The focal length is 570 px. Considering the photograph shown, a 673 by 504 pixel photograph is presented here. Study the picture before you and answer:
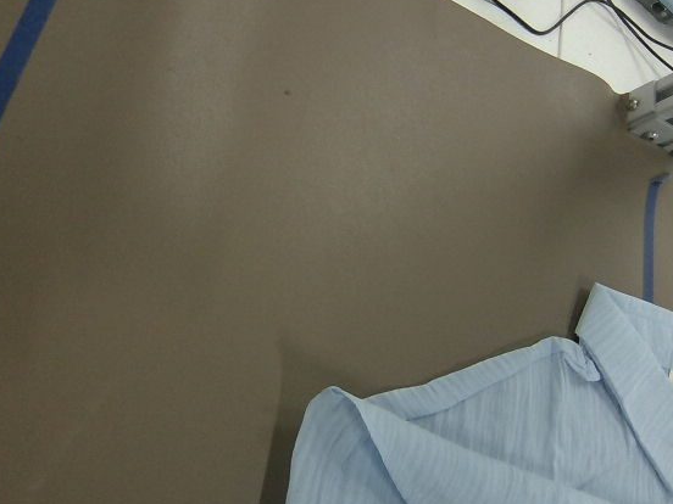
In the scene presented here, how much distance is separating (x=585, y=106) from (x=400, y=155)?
16.8cm

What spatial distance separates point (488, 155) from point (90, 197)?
227 mm

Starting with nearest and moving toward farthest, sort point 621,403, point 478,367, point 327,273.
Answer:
point 327,273
point 478,367
point 621,403

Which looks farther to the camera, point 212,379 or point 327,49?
point 327,49

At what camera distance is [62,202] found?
0.230m

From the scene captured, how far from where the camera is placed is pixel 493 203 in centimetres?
33.8

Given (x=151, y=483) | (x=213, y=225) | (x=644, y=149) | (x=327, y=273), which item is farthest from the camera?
(x=644, y=149)

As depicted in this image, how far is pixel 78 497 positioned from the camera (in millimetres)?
210

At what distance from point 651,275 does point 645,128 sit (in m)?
0.106

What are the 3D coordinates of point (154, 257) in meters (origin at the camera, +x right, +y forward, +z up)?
(-0.078, 0.242, -0.002)

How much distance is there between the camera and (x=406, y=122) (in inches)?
12.70

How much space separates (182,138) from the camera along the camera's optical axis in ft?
0.850

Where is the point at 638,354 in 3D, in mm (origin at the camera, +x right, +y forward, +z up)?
(188, 359, -64)

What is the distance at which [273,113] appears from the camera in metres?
0.284

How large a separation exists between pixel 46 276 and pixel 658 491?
352 millimetres

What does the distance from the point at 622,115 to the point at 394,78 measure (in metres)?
0.195

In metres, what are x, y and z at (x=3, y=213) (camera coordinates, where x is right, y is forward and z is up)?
(-0.131, 0.219, 0.015)

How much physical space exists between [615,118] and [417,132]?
0.581 ft

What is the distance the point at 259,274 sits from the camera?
26.2 centimetres

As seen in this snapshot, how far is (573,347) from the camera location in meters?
0.336

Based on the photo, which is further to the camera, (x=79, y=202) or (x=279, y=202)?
(x=279, y=202)

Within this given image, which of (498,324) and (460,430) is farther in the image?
(498,324)

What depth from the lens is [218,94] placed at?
0.273 meters
